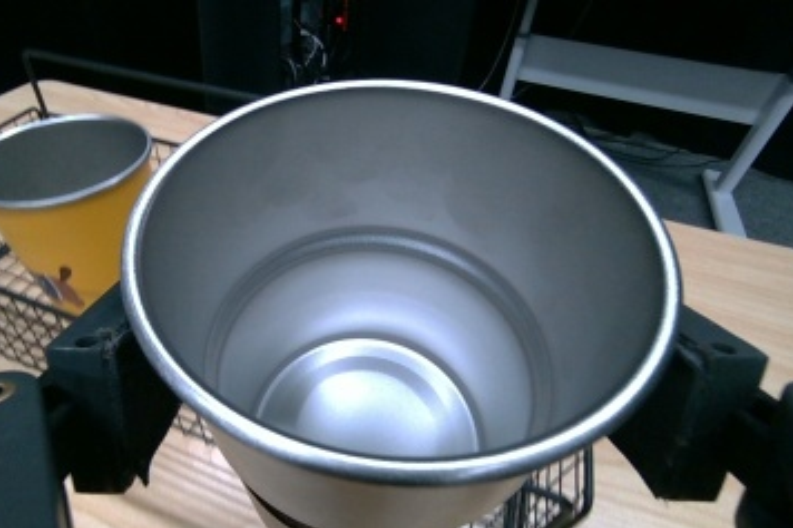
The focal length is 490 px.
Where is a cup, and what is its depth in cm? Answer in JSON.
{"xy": [54, 179], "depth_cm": 26.6}
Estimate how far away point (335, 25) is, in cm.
186.6
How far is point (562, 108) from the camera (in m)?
1.97
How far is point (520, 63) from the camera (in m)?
1.61
